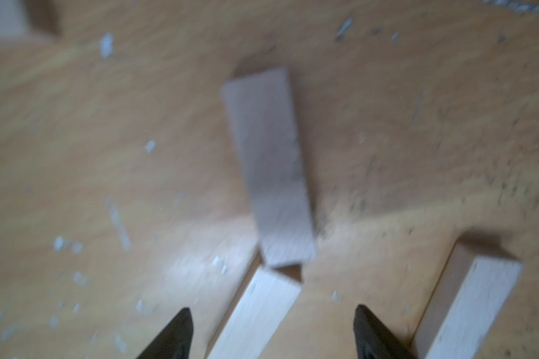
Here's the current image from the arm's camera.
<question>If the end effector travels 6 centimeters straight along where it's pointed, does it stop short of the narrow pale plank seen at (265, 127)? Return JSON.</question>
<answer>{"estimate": false}</answer>
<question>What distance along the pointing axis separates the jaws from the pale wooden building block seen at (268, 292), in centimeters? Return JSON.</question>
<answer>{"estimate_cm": 2.6}</answer>
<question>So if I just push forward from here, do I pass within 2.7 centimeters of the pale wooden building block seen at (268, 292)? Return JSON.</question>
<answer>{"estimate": true}</answer>
